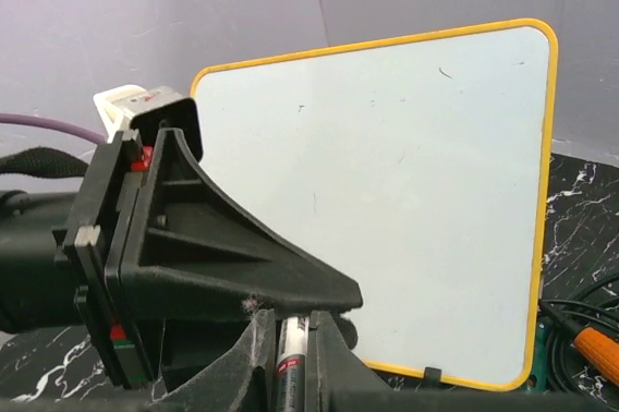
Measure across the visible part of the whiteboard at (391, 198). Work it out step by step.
Real span ≈ 28.2 cm
Edge pixels: (370, 43), (415, 376)
Span in the image = √((415 - 370)² + (376 - 43)²) = 336 px
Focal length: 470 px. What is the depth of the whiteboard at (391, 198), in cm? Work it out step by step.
Depth = focal length × real span / span in the image = 470 × 28.2 / 336 = 39.4 cm
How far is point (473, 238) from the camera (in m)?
0.367
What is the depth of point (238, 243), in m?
0.183
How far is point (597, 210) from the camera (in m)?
0.537
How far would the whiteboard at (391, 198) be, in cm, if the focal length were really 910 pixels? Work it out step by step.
Depth = focal length × real span / span in the image = 910 × 28.2 / 336 = 76.4 cm
